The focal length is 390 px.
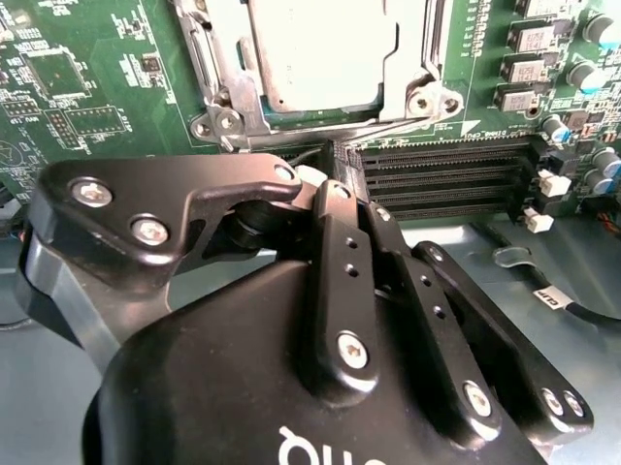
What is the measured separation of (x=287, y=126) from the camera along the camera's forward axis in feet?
0.484

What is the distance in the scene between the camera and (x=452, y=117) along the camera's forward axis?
0.147 m

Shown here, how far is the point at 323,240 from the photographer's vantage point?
0.318ft

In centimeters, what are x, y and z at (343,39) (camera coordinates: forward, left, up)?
(12.1, -1.1, 6.1)

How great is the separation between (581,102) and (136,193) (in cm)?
15.8

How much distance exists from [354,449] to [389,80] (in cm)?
11.3

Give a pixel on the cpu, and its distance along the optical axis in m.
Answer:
(321,44), 0.122 m

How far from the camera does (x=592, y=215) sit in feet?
0.582

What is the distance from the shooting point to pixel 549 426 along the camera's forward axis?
8.2 cm

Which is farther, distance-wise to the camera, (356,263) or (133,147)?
(133,147)

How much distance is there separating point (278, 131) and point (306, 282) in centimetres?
7.6

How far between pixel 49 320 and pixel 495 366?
10.5cm

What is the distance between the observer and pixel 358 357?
68mm

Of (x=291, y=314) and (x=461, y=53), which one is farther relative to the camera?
(x=461, y=53)

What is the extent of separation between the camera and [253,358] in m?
0.066

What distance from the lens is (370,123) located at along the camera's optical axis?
144 mm

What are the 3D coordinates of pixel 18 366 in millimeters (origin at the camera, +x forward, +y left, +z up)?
(159, 121, -57)

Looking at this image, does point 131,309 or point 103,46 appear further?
point 103,46
